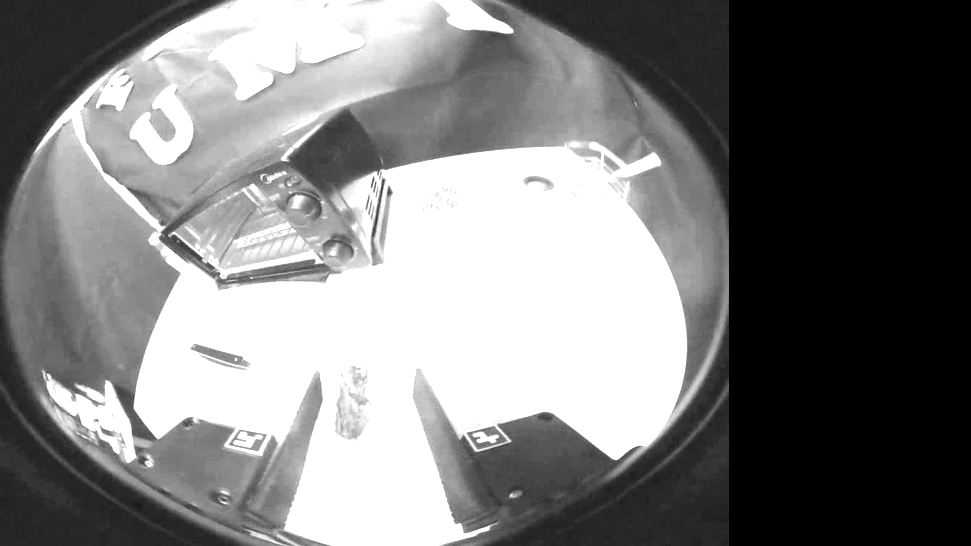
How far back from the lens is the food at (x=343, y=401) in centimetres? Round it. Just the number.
16
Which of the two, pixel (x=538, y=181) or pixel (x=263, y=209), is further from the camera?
pixel (x=263, y=209)
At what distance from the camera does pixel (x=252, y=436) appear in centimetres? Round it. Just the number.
6
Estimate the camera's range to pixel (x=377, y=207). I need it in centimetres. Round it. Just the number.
35
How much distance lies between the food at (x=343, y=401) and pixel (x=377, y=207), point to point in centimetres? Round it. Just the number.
30
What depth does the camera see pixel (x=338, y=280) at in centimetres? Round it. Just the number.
35
